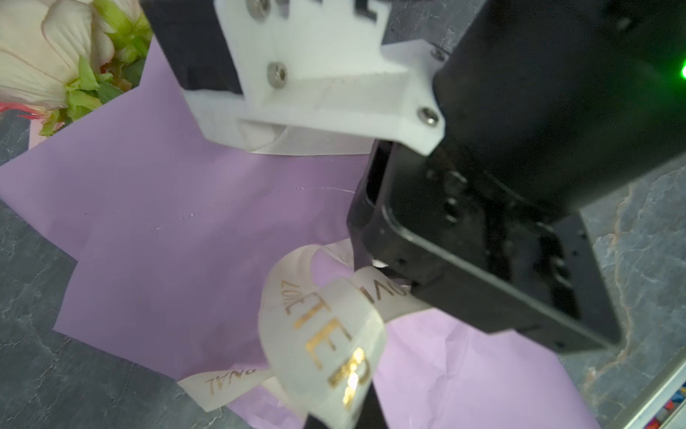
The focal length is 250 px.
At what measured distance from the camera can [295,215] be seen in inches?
7.21

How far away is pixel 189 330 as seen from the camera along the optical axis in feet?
0.571

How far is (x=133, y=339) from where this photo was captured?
172 millimetres

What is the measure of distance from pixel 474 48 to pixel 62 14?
23.3cm

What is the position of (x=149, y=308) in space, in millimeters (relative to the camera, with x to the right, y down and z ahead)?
(-132, 60, 173)

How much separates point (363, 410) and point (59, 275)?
0.289m

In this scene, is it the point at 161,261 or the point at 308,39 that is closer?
the point at 308,39

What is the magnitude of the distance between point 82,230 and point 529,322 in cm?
27.1

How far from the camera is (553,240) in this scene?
0.070 metres

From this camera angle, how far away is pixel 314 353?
0.071m

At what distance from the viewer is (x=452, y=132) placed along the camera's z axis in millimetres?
68

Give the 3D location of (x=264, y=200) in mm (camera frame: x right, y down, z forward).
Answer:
(-56, -10, 184)

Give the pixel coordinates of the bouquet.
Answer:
[31,51]

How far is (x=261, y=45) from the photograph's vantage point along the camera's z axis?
0.219 ft

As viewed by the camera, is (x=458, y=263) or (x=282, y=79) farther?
(x=282, y=79)

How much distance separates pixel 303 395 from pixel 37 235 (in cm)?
29.9

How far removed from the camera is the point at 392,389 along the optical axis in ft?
0.560

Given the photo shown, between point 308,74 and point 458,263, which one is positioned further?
point 308,74
